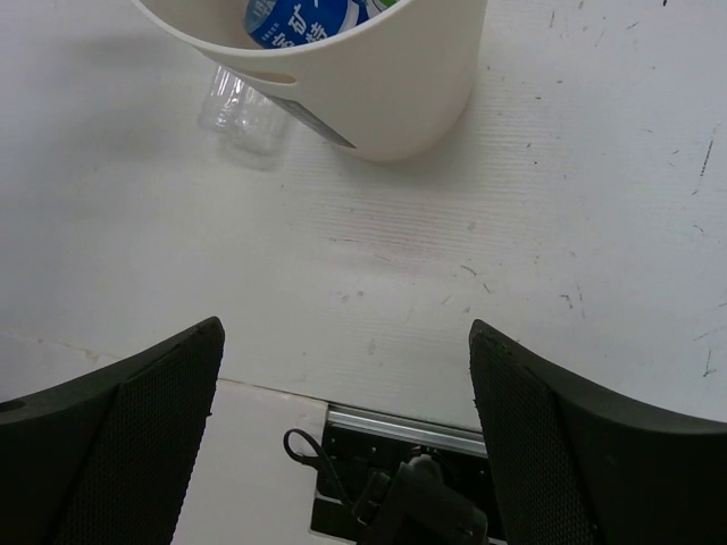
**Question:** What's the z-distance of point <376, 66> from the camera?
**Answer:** Close to 20.6 cm.

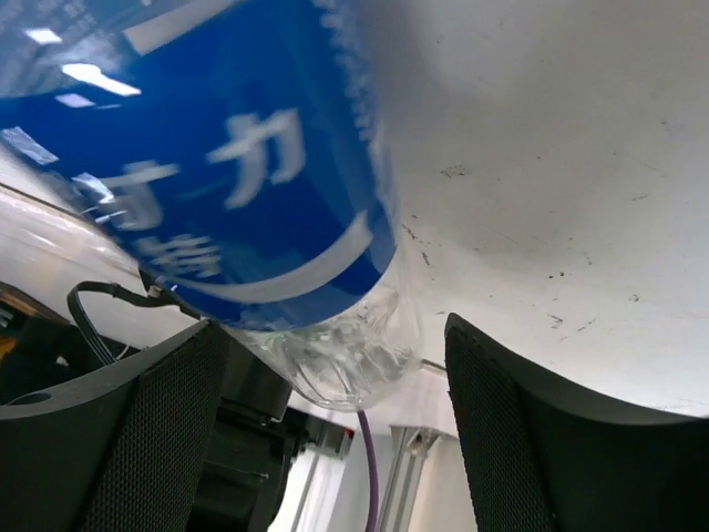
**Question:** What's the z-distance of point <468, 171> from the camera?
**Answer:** Close to 12.4 cm.

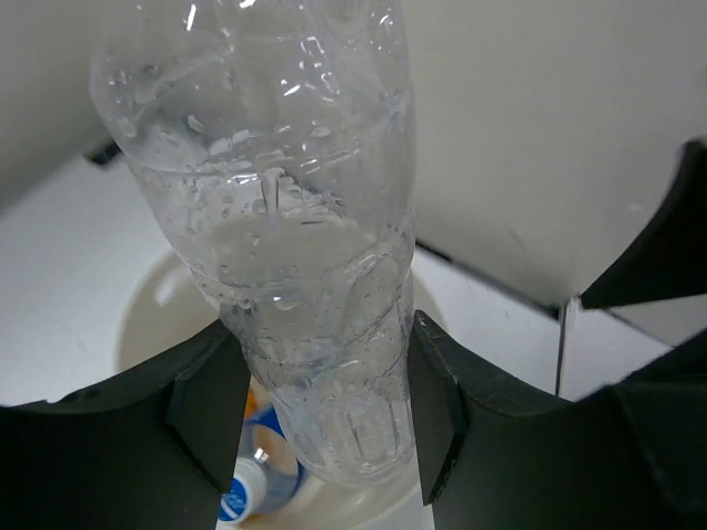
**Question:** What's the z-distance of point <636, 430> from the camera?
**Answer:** Close to 3.5 cm.

